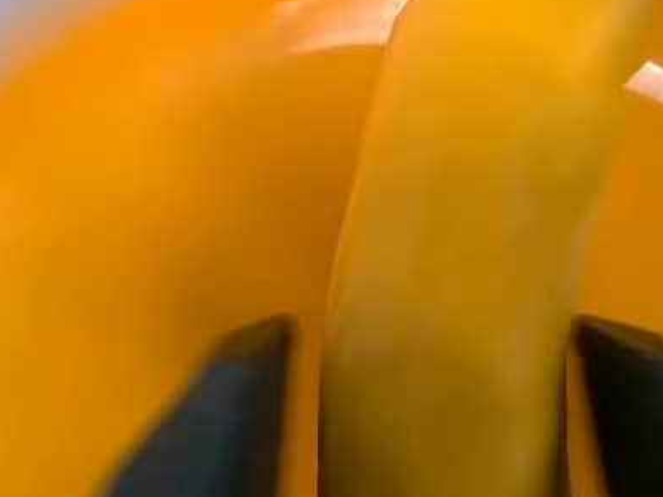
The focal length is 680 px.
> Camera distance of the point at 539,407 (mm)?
82mm.
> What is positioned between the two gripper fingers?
A long yellow object resembling a banana is positioned between the two gripper fingers.
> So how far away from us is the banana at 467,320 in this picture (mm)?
81mm.
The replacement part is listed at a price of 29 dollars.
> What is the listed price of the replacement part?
The listed price of the replacement part is 29 dollars.
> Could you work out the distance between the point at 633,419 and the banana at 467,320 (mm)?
23mm.
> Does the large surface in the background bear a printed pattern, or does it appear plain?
The background surface appears plain, with no printed pattern.
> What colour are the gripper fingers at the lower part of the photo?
The gripper fingers are black or very dark grey.
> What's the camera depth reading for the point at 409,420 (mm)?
80mm.
